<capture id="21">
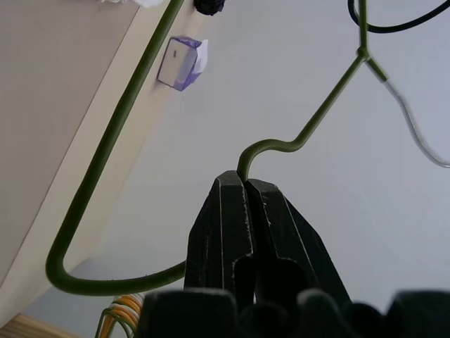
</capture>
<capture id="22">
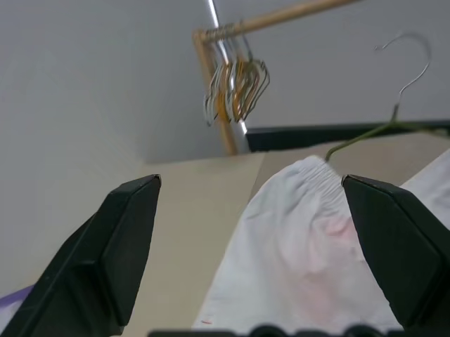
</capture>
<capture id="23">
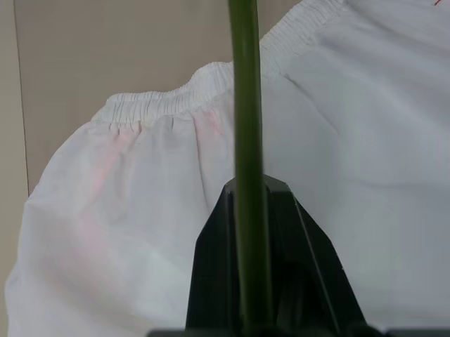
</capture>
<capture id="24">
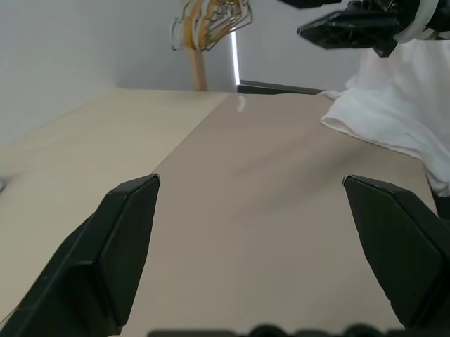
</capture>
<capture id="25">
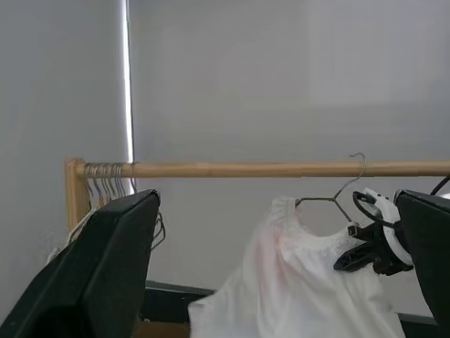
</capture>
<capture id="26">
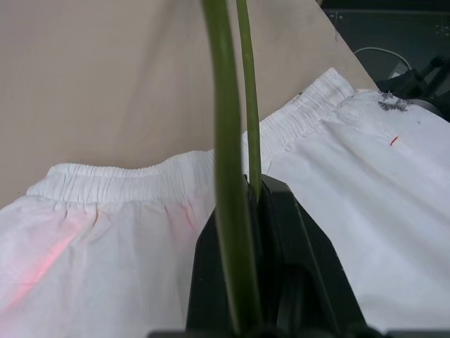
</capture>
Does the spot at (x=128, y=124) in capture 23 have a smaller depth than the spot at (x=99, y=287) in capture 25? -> no
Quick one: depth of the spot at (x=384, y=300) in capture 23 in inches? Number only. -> 5.3
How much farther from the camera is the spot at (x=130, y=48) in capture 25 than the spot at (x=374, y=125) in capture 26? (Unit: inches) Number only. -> 38.5
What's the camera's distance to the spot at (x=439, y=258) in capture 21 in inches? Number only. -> 28.1
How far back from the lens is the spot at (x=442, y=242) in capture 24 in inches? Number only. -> 2.4
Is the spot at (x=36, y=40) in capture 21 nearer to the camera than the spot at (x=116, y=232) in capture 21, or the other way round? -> spot at (x=36, y=40) in capture 21
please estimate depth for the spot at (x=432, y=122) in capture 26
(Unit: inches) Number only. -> 7.0
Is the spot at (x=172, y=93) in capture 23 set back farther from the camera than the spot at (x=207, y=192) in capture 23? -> yes
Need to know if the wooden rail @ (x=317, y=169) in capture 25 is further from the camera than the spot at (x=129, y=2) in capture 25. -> no
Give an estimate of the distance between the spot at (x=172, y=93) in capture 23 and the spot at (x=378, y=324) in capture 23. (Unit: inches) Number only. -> 7.6
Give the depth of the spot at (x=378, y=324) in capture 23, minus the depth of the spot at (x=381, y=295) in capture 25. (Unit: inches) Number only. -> -13.0
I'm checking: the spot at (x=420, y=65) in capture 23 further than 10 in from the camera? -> no
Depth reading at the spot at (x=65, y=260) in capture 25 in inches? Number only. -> 2.6
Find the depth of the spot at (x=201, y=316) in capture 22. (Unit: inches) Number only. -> 13.2
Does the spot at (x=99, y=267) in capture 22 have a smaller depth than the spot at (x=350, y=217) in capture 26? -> yes
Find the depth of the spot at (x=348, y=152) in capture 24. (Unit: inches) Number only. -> 16.7
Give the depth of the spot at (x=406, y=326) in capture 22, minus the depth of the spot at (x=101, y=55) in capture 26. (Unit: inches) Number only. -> -6.7
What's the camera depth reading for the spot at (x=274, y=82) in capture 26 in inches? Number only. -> 8.9
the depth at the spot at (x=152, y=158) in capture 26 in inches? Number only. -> 7.9
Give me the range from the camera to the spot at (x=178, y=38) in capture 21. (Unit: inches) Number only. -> 19.9
